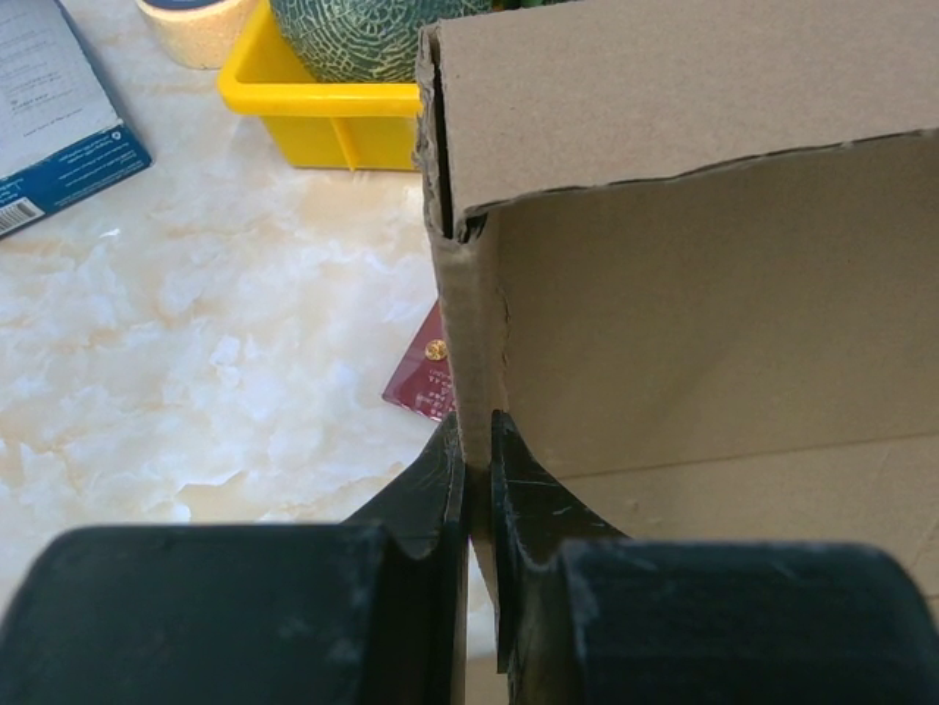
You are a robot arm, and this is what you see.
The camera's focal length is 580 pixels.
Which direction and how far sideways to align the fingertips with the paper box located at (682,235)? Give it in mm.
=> 55 mm to the right, roughly.
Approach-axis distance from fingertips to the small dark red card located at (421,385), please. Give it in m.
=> Estimated 0.076 m.
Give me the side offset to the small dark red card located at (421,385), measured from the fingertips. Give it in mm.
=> Looks like 27 mm to the left.
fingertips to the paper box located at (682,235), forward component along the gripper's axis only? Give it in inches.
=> Estimated 1.8 in.
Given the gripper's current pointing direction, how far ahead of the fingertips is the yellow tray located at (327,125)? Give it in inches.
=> Still 7.9 in.
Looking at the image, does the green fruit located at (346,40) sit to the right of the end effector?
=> No
